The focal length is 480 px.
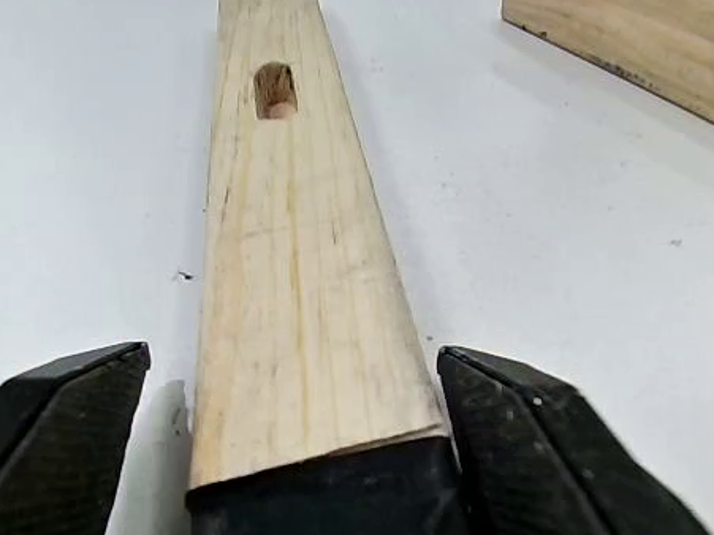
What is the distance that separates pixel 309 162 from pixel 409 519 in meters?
0.09

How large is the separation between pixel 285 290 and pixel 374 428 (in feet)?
0.11

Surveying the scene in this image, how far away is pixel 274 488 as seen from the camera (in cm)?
6.7

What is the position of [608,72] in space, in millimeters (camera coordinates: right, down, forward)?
(95, -73, 208)

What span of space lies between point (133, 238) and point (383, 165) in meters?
0.08

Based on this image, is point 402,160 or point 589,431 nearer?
point 589,431

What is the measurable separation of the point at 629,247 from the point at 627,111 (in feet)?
0.23

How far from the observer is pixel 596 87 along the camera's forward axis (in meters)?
0.20

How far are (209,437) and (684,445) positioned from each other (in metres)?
0.09

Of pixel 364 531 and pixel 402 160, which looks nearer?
pixel 364 531

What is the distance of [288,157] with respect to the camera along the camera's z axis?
0.12 m

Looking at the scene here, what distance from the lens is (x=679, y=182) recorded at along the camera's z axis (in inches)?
6.27

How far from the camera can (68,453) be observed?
64mm

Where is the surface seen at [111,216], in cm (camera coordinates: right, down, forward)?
(-7.6, -1.6, 14.5)

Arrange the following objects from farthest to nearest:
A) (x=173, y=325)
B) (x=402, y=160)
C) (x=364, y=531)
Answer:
(x=402, y=160) → (x=173, y=325) → (x=364, y=531)

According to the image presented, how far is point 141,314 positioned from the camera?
0.12 m

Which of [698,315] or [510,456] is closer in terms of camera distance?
[510,456]

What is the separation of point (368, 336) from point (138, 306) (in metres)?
0.07

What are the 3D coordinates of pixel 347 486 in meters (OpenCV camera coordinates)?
(-0.001, 0.032, 0.068)

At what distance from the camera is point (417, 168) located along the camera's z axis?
164mm

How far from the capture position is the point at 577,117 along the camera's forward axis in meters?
0.18

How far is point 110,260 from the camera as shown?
132 millimetres

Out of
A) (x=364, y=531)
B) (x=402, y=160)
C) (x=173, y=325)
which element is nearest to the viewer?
(x=364, y=531)
